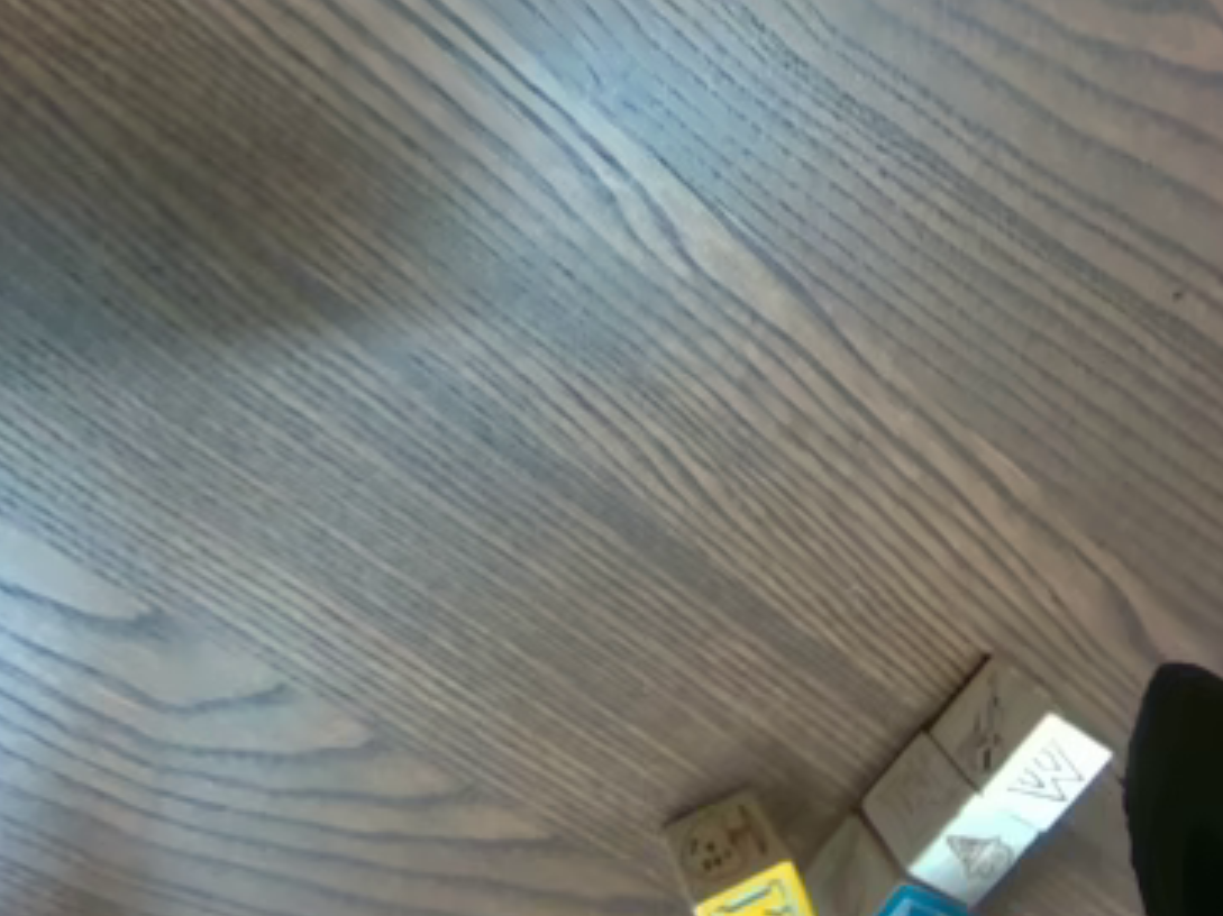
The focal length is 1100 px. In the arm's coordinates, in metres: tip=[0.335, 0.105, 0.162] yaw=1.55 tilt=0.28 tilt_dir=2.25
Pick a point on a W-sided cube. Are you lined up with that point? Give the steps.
W-sided cube: pixel (726, 850)
Spot straight below the gripper: (384, 281)
Gap right in the picture ≈ 0.088 m
Gap up in the picture ≈ -0.162 m
Picture right, in the arm's axes = (cos(yaw), sin(yaw)) = (cos(1.55), sin(1.55)) = (0.021, 1.000)
Picture up, in the arm's axes = (-sin(yaw), cos(yaw)) = (-1.000, 0.021)
Move = gap right · picture right + gap up · picture up = 0.088 · (0.021, 1.000) + (-0.162) · (-1.000, 0.021) = (0.164, 0.085) m
Target = tip + move = (0.335, 0.105) + (0.164, 0.085) = (0.499, 0.190) m
Distance to move = √(0.164² + 0.085²) = 0.185 m
Lined up (within 0.02 m)? 0.185 ≥ 0.02, so no
